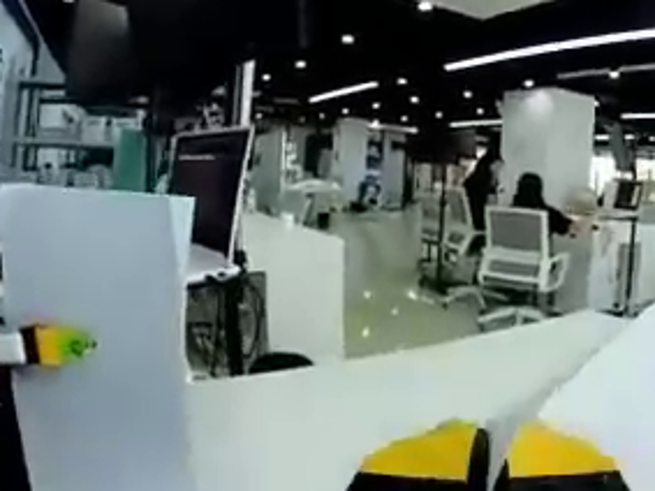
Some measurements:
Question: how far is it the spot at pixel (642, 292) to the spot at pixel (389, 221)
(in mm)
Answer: 2887 mm

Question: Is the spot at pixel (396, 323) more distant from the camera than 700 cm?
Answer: nope

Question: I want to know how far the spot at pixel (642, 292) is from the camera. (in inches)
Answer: 136.7 in

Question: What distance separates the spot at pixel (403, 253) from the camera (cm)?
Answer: 552.3 cm

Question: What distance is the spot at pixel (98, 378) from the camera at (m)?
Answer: 0.317 m

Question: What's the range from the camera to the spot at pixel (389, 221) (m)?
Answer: 5.530 m

